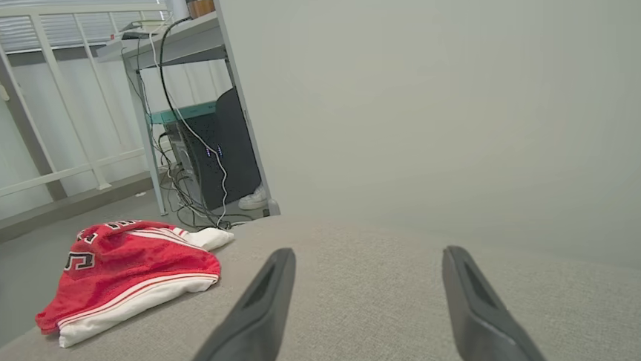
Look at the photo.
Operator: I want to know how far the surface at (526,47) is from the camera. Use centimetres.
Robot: Roughly 54.6 centimeters.
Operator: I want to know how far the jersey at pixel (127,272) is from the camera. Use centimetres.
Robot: Roughly 42.0 centimeters.
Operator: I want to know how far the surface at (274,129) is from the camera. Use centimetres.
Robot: Roughly 101.0 centimeters.
